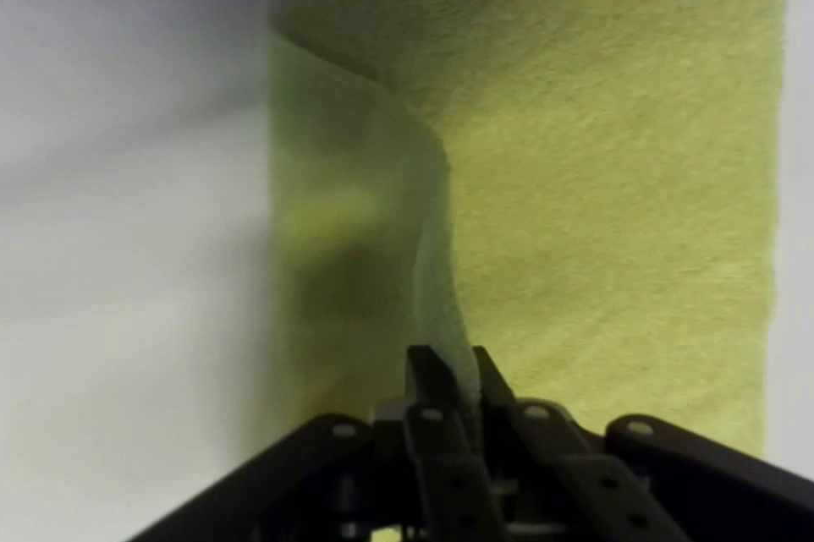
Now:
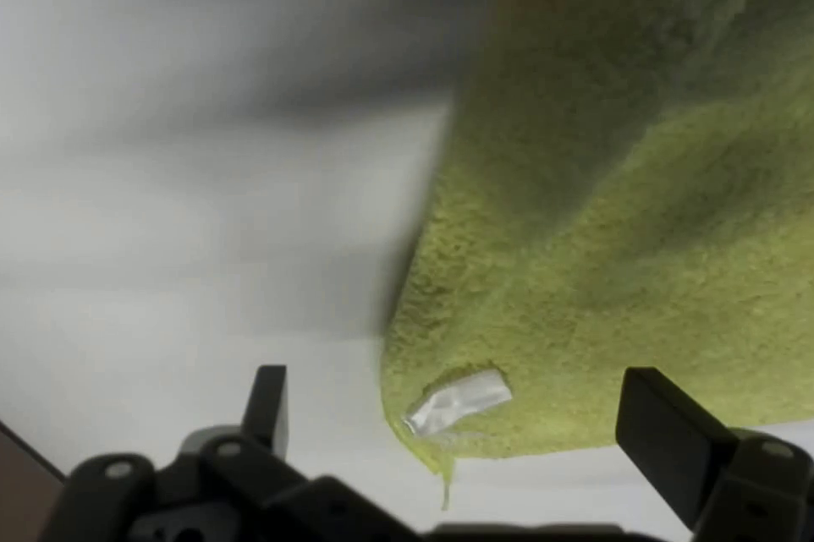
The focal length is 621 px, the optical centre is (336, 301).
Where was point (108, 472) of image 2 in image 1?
on the gripper
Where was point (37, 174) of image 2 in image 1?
out of view
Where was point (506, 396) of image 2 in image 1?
out of view
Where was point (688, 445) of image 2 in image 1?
on the gripper
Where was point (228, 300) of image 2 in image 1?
out of view
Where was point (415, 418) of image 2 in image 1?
out of view
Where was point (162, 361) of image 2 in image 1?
out of view
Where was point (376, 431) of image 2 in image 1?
out of view
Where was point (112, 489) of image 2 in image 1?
on the gripper
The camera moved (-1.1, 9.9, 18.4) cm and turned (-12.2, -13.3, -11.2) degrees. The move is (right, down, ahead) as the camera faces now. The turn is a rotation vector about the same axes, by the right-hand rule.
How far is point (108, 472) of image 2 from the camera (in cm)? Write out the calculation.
Match in image 1: it moves with the camera, so can't triangulate
Depth by eye ≈ 10.5 cm
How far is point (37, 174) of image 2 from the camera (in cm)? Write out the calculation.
Match in image 1: out of view, so can't triangulate
Depth by eye ≈ 17.2 cm
